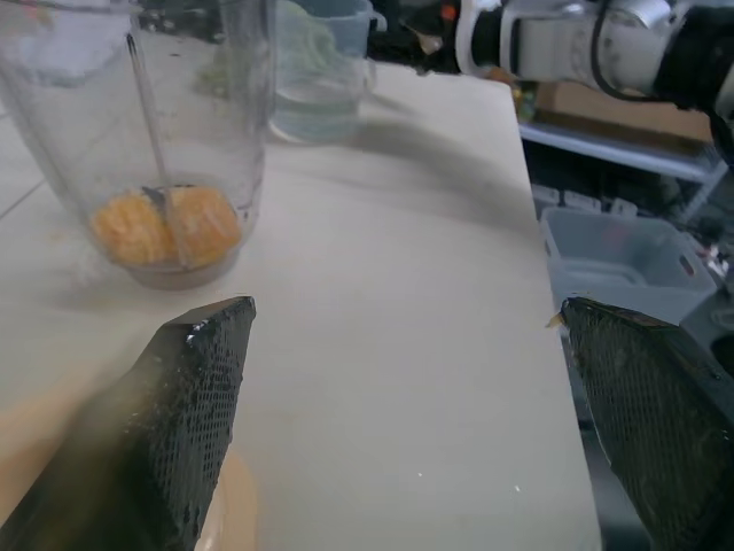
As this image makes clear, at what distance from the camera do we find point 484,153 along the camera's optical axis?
17.99 inches

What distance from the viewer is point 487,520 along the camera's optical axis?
206 mm

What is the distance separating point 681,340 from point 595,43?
1.091ft

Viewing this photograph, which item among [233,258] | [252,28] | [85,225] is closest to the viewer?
[252,28]

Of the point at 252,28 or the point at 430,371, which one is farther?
the point at 430,371

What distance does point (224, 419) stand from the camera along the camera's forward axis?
79 millimetres

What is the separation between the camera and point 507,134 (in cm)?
49.3

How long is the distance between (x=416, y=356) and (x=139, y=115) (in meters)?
0.19

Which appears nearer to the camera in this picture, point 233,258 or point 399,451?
point 399,451

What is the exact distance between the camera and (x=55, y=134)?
0.19 metres

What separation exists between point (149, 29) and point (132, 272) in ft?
0.53

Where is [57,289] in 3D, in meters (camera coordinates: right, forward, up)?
(-0.188, 0.273, -0.008)

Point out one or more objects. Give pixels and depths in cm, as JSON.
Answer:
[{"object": "segments", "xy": [168, 223], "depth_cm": 23.2}]

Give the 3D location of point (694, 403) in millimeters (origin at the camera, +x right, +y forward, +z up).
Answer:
(45, 61, -17)

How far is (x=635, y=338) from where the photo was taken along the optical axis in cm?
7.5

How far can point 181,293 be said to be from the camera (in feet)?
0.93

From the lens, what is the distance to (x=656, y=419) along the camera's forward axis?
6.8 cm

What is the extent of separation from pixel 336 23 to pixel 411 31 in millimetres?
77
